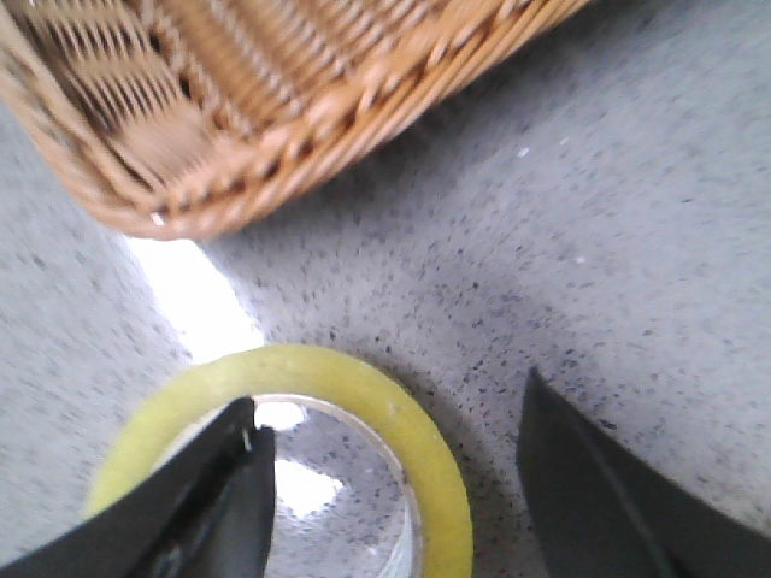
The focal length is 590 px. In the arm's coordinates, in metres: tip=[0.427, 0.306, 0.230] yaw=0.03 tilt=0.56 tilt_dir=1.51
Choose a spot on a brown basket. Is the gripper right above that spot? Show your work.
Brown basket: pixel (183, 114)
Going straight down, the gripper lands at: (384, 424)
Offset right in the image ≈ -0.064 m
Offset up in the image ≈ 0.101 m
Image right, in the arm's axes = (cos(yaw), sin(yaw)) = (cos(0.03), sin(0.03)) = (1.000, 0.030)
Image up, in the arm's axes = (-sin(yaw), cos(yaw)) = (-0.030, 1.000)
Move = offset right * image right + offset up * image up = -0.064 * (1.000, 0.030) + 0.101 * (-0.030, 1.000) = (-0.067, 0.099) m
New position = tip + move = (0.427, 0.306) + (-0.067, 0.099) = (0.360, 0.405) m
Distance to move = sqrt((-0.067)^2 + 0.099^2) = 0.120 m
Lined up (within 0.02 m)? 0.120 >= 0.02, so no
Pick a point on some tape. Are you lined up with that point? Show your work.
Tape: pixel (328, 376)
Going straight down, the gripper lands at: (384, 424)
Offset right in the image ≈ -0.016 m
Offset up in the image ≈ 0.013 m
Image right, in the arm's axes = (cos(yaw), sin(yaw)) = (cos(0.03), sin(0.03)) = (1.000, 0.030)
Image up, in the arm's axes = (-sin(yaw), cos(yaw)) = (-0.030, 1.000)
Move = offset right * image right + offset up * image up = -0.016 * (1.000, 0.030) + 0.013 * (-0.030, 1.000) = (-0.016, 0.013) m
New position = tip + move = (0.427, 0.306) + (-0.016, 0.013) = (0.411, 0.319) m
Distance to move = sqrt((-0.016)^2 + 0.013^2) = 0.021 m
Lined up (within 0.02 m)? 0.021 >= 0.02, so no
